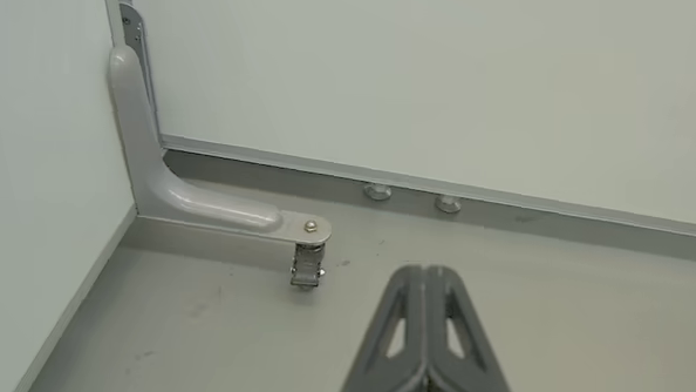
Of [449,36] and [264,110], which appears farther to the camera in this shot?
[264,110]

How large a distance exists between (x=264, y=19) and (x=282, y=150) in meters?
0.161

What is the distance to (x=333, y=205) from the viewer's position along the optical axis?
789 millimetres

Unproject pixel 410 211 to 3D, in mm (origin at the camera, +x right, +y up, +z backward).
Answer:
(90, -22, -800)

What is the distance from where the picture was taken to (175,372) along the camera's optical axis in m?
0.569

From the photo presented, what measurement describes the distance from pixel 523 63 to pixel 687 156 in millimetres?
245

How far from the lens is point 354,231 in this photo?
2.467ft

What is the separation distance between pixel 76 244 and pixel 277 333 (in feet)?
0.700

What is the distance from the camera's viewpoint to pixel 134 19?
0.639 meters

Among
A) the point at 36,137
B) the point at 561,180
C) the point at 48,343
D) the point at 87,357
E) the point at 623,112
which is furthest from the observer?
the point at 561,180

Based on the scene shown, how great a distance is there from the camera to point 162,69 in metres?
0.678

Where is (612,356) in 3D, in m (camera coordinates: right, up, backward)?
(0.313, -0.188, -0.632)

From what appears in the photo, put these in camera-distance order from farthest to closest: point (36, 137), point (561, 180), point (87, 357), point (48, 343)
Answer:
1. point (561, 180)
2. point (87, 357)
3. point (48, 343)
4. point (36, 137)

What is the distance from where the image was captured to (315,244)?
63.3 cm

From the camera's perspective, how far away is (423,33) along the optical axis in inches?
24.15

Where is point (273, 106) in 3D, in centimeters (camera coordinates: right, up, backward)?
(-8.3, 10.3, -68.9)

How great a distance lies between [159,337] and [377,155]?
0.323m

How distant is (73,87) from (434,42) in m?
0.346

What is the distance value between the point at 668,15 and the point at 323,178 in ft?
1.554

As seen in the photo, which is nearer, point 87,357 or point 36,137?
point 36,137

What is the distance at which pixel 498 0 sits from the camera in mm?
582

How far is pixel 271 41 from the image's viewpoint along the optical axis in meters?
0.640

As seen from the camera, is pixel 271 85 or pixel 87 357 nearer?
pixel 87 357
